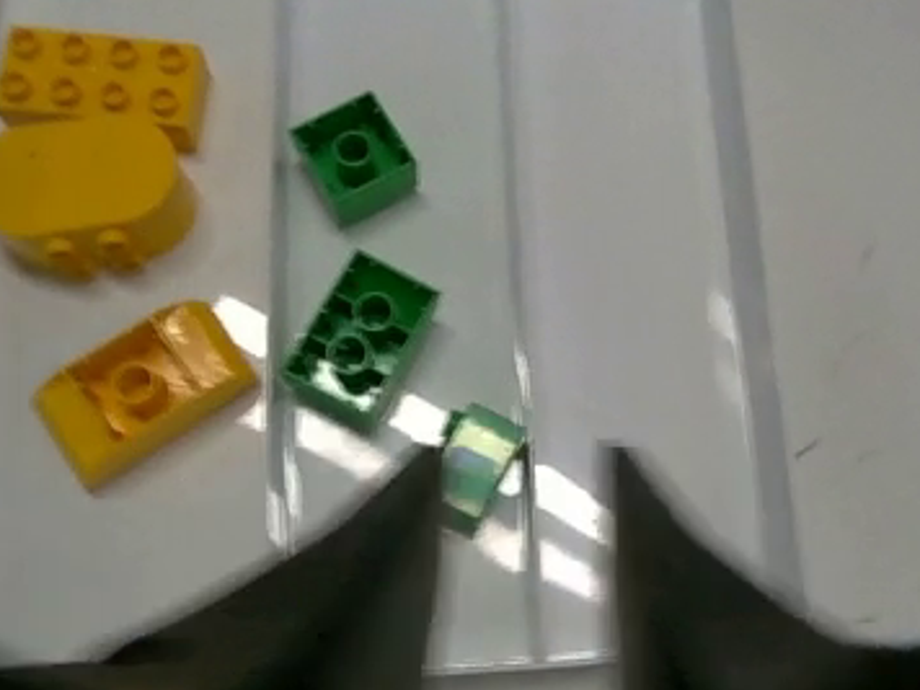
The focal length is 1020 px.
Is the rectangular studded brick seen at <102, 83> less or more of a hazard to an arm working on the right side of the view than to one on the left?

less

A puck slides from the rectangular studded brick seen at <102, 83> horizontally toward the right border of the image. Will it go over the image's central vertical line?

yes

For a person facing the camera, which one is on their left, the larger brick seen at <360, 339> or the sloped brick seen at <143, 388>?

the larger brick

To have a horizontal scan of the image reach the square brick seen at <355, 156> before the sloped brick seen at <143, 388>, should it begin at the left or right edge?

right

